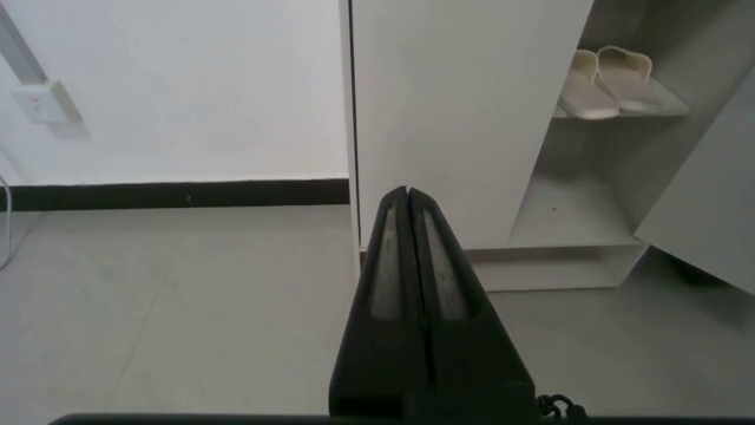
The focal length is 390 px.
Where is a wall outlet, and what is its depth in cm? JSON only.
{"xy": [48, 106], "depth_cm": 74.4}
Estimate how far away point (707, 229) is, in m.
0.60
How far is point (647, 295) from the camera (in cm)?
77.5
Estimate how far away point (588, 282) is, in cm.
77.3
